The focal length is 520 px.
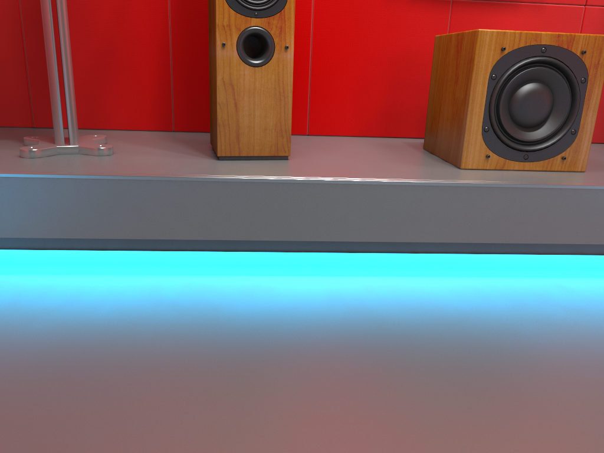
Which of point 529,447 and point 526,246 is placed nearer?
point 529,447

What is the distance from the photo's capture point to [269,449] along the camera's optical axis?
28.4 inches

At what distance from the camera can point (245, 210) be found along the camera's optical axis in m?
1.23

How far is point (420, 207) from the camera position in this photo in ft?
4.15

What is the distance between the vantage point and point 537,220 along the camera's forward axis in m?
1.30

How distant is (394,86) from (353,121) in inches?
7.7

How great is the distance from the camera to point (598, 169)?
1510 millimetres

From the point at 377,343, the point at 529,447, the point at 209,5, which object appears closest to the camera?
the point at 529,447

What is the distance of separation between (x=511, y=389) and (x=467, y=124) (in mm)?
753

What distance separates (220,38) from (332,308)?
0.73 metres

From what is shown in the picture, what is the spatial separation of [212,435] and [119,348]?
31 cm

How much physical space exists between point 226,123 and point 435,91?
68 centimetres

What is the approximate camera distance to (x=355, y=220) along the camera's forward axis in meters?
1.26

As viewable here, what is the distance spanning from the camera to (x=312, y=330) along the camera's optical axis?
1.05 metres

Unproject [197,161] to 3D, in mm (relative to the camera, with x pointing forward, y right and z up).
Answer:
(1392, -279, 172)

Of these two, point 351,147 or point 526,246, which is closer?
point 526,246

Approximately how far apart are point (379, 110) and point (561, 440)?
142cm

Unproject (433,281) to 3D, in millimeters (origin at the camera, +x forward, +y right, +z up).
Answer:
(1313, 329, -138)

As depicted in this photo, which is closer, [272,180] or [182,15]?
[272,180]

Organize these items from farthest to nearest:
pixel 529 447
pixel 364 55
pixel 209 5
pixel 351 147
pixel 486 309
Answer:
pixel 364 55
pixel 351 147
pixel 209 5
pixel 486 309
pixel 529 447

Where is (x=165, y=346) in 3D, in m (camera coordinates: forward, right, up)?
(0.97, -0.25, -0.22)

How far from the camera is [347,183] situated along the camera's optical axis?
4.04 ft

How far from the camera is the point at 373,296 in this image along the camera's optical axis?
1212mm
